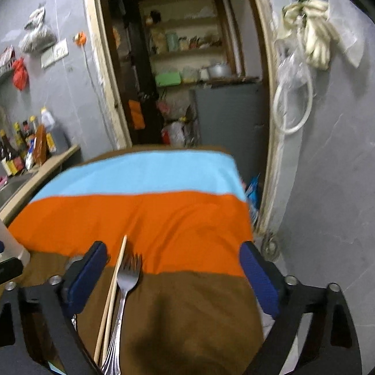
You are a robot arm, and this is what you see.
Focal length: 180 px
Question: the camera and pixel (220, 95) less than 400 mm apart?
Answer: no

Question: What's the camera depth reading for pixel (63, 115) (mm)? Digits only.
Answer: 649

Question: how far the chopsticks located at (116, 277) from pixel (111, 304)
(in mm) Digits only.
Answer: 35

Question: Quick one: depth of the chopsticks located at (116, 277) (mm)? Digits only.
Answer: 176

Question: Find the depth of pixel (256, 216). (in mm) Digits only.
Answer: 1112

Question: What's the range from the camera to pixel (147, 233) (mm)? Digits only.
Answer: 248

